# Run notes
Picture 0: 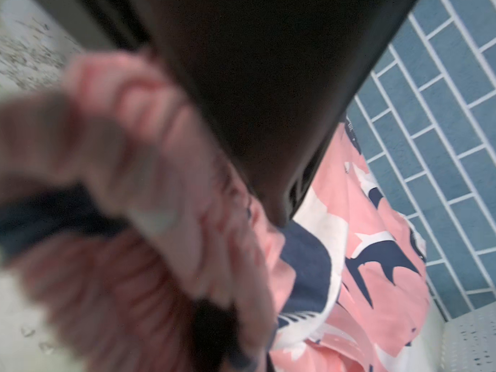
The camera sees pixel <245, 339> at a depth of 6.2 cm.
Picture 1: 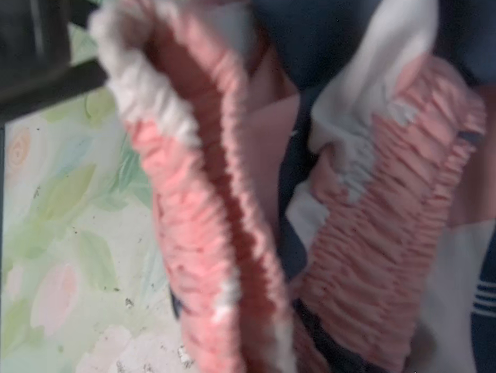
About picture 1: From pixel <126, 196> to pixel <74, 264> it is 5.1 cm.
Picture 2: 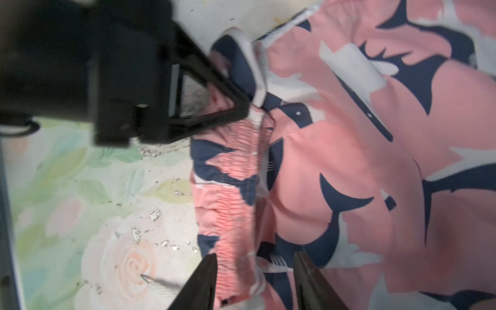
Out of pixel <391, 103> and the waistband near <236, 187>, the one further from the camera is pixel <391, 103>.
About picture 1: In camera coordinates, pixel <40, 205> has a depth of 24.0 cm.
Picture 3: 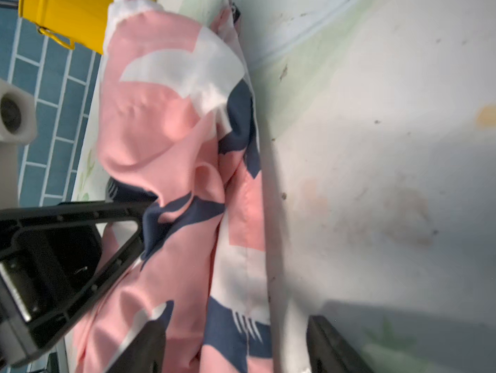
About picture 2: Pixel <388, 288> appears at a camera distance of 12.5 cm.
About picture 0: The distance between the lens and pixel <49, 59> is 13.7 cm.
